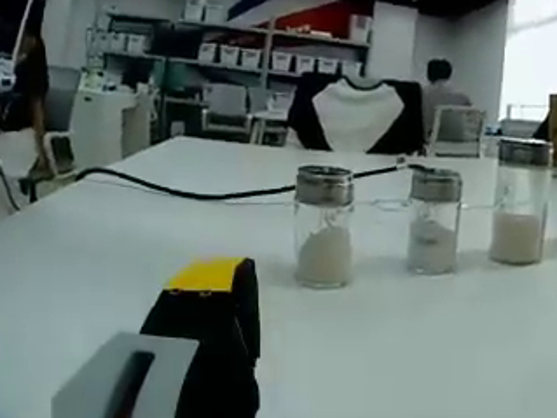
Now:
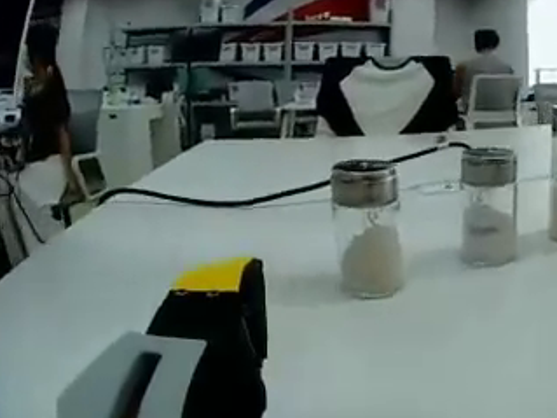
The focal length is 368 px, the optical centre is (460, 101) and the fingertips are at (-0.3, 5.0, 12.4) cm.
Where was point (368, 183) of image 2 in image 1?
[328, 185]
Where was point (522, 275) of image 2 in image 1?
[463, 286]
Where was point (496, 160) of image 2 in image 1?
[443, 179]
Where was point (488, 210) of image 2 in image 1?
[433, 225]
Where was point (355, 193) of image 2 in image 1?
[315, 193]
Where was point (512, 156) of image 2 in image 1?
[458, 178]
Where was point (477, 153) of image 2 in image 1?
[427, 172]
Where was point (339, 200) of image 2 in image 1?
[301, 198]
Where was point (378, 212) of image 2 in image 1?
[334, 214]
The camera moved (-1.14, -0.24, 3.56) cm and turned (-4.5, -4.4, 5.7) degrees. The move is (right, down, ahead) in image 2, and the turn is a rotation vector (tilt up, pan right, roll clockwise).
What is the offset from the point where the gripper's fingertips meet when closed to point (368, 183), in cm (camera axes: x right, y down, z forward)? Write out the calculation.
Match in image 1: (328, 185)
Lens distortion: too large to triangulate
Estimated depth ≈ 21.7 cm
Right of the camera ≈ -5.6 cm
Down from the camera ≈ 5.0 cm
From the fingertips = (right, down, depth) - fingertips = (-5.6, 5.0, 21.7) - (-0.3, 5.0, 12.4) = (-5.3, 0.0, 9.3) cm
Between the fingers? no
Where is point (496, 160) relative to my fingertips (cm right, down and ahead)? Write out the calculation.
Match in image 1: (443, 179)
Lens distortion: small
Corrected for the turn = (443, 179) rotated by (4.5, 4.4, -5.7) degrees = (478, 149)
Parallax in x = 478 - 496 = -18 px
Pixels from centre = 478 - 460 = 18 px
Depth = (focal length × move right - pixels from centre × move ahead) / parallax = (368 × (-1.14) - 18 × 3.56) / (-18) = (-419.52 - 64.08) / (-18) = -483.6 / (-18) = 26.9 cm
Right of the camera = (x - centre x) × depth / focal length = (496 - 460) × 26.9 / 368 = 2.6 cm
Down from the camera = (y - centre y) × depth / focal length = (160 - 101) × 26.9 / 368 = 4.3 cm
From the fingertips = (right, down, depth) - fingertips = (2.6, 4.3, 26.9) - (-0.3, 5.0, 12.4) = (2.9, -0.7, 14.5) cm
Between the fingers? no
